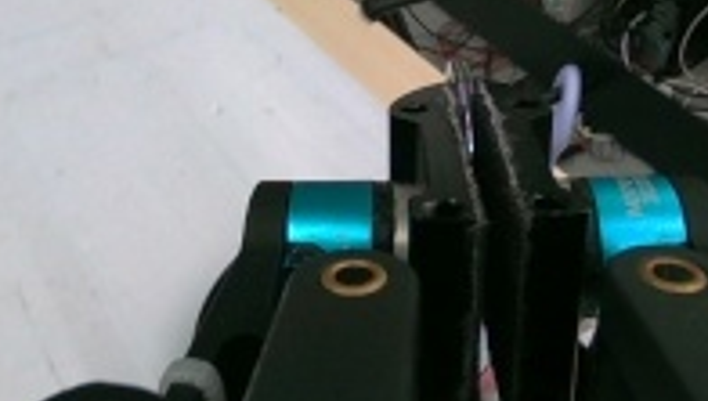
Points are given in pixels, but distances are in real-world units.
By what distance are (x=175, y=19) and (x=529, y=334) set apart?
1.744 ft

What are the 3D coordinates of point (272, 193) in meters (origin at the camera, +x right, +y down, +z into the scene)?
(-0.009, -0.001, 0.090)

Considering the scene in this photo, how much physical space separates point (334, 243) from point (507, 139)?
0.024 m

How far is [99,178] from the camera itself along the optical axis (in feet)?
1.505

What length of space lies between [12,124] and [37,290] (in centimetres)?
13.3

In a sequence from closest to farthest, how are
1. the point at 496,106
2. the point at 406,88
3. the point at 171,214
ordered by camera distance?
the point at 496,106 → the point at 171,214 → the point at 406,88

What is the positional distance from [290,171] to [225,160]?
40 mm

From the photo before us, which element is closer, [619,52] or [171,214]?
[171,214]

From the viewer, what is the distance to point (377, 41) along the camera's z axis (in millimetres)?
579

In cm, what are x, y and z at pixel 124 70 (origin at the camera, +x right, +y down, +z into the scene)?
(-15.4, -8.8, 52.8)

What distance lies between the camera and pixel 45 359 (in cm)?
37.9

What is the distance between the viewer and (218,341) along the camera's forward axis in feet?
0.240

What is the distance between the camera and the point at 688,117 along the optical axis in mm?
215

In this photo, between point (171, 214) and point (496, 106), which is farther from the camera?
point (171, 214)

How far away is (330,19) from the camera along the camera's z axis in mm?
598

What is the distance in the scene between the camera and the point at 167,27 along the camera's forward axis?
566mm

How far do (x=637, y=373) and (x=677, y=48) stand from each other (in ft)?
5.422

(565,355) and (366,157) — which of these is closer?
(565,355)

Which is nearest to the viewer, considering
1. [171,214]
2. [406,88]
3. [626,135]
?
[626,135]

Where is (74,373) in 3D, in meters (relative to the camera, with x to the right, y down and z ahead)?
(-0.128, 0.078, 0.373)

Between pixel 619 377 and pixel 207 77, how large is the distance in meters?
0.480

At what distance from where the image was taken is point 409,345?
62 millimetres

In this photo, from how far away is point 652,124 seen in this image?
225 mm
